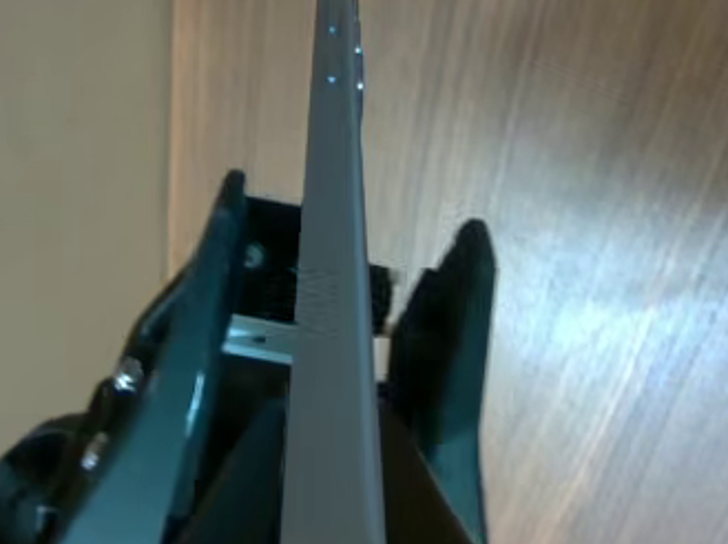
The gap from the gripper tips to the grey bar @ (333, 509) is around 1.2 inches.
